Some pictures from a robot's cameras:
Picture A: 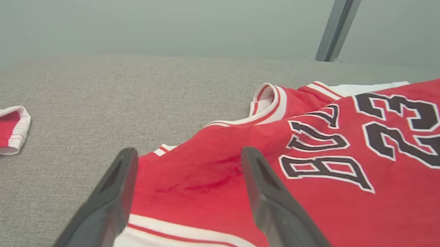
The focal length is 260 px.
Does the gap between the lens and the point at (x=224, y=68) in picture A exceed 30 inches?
no
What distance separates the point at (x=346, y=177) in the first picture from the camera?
approximately 8.0 inches
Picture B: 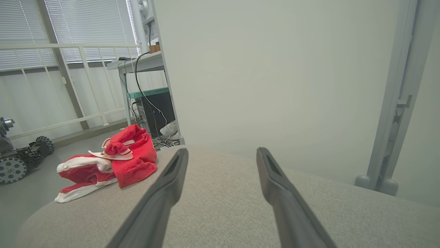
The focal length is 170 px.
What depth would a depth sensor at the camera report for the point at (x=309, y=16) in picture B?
approximately 20.0 inches
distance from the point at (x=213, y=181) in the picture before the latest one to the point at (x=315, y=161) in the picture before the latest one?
approximately 3.3 inches
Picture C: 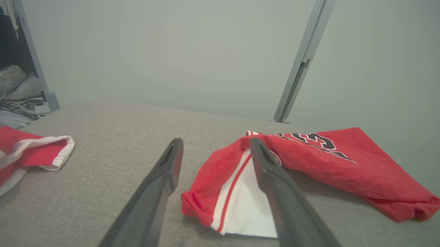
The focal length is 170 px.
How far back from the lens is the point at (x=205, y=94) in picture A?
approximately 12.1 inches
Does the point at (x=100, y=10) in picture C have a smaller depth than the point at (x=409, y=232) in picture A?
no
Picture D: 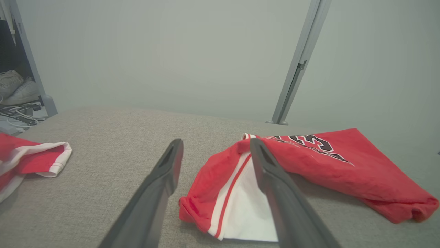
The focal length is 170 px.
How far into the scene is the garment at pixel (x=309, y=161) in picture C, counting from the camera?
approximately 7.6 inches
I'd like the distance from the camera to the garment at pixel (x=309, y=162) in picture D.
approximately 7.7 inches
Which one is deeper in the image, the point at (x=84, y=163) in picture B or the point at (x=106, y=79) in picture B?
the point at (x=106, y=79) in picture B
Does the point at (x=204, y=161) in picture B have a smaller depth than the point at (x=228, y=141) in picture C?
no
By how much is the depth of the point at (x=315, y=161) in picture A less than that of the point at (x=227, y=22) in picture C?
13.6 inches
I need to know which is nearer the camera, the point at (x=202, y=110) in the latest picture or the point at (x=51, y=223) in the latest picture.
the point at (x=51, y=223) in the latest picture
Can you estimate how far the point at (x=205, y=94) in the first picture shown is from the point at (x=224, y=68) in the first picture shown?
approximately 3.4 inches
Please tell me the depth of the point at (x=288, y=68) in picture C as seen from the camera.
approximately 25.2 inches
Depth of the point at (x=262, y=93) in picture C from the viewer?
approximately 26.9 inches
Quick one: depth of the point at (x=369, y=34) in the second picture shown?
approximately 17.2 inches
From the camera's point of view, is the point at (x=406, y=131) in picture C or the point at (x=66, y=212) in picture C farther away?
the point at (x=406, y=131) in picture C
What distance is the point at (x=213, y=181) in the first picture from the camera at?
approximately 7.3 inches
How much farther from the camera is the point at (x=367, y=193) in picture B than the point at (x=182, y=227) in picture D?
5.7 inches
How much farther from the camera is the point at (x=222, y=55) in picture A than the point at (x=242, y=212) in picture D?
20.7 inches
